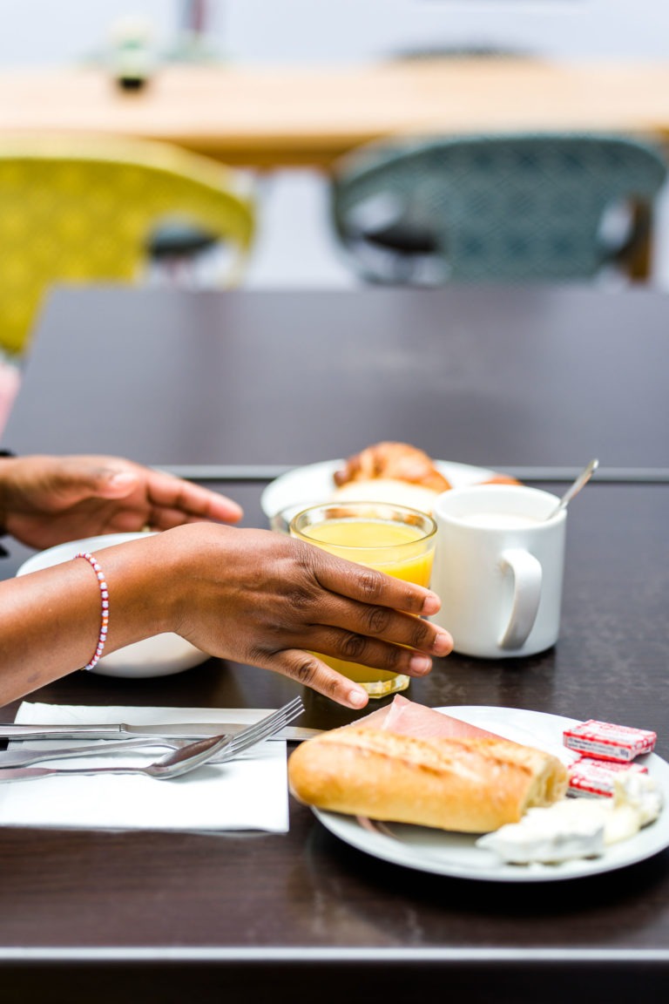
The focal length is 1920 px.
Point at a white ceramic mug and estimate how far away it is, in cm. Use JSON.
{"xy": [498, 569], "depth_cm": 112.9}
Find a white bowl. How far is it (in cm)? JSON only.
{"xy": [137, 653], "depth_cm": 110.3}
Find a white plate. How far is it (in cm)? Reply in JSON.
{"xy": [324, 484], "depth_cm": 134.7}
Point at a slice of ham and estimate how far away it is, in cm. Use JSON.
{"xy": [421, 722], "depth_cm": 101.3}
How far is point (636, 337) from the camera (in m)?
1.778
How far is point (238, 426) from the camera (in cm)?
153.8
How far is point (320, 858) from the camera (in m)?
0.946
